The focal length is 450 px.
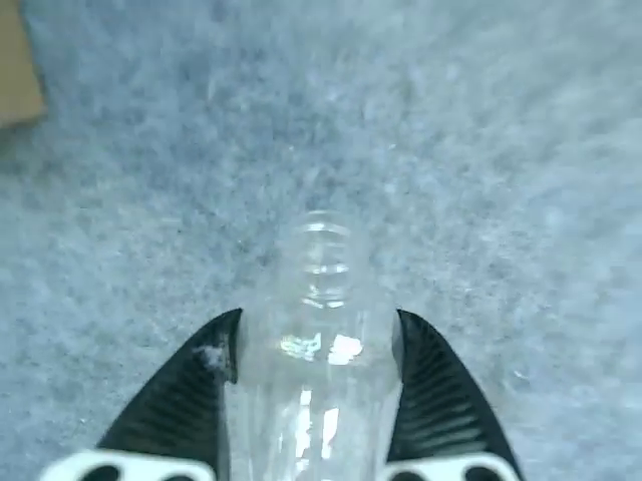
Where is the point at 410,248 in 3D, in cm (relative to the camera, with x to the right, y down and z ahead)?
(2.6, 0.2, 15.2)

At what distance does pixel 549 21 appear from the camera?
0.397 ft

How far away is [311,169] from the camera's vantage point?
0.141 m

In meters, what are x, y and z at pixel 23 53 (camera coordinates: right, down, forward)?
(-0.084, -0.051, 0.122)

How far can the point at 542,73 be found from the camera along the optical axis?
0.127 m

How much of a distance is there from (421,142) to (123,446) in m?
0.108

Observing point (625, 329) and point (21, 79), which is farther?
point (625, 329)

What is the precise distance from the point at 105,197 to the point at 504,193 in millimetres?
128

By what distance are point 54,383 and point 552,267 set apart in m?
0.194

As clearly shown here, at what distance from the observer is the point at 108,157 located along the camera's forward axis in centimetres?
14.2

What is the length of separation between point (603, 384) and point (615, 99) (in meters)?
0.105

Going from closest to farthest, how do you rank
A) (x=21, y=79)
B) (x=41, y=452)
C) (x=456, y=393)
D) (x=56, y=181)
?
(x=456, y=393)
(x=21, y=79)
(x=56, y=181)
(x=41, y=452)

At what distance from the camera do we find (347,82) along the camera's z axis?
5.10 inches

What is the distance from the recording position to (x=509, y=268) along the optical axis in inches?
6.02

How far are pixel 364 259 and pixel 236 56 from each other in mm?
73

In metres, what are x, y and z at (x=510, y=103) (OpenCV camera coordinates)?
(0.051, -0.040, 0.131)

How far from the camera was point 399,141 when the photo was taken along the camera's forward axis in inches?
5.38

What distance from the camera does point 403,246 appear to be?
15.2 cm

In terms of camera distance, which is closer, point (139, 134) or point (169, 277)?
point (139, 134)

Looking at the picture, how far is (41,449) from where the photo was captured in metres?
0.198

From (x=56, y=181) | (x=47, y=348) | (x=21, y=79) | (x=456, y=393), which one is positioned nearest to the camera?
(x=456, y=393)

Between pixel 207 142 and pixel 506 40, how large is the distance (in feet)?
0.296

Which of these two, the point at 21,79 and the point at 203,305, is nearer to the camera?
the point at 21,79
